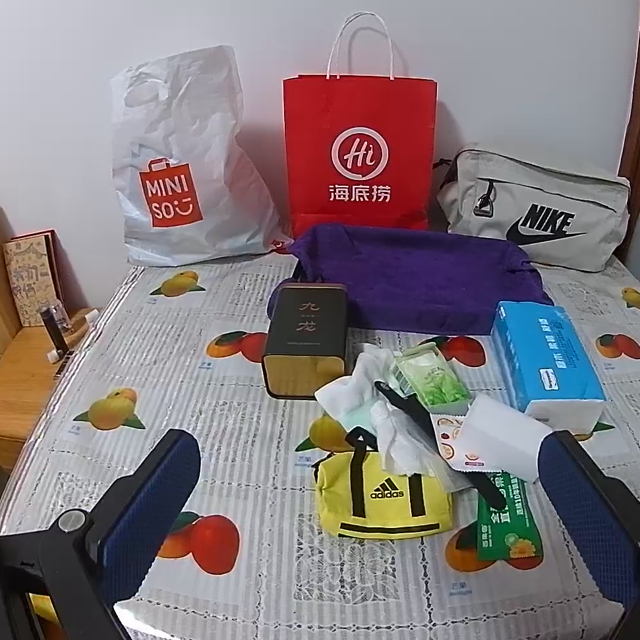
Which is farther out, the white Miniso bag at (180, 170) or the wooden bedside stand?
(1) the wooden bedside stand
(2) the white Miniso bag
1
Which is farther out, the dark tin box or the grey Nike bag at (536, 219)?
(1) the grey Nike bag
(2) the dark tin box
1
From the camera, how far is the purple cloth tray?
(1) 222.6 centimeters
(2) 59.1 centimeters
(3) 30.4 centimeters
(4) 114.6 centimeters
2
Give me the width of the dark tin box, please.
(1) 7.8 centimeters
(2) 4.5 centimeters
1
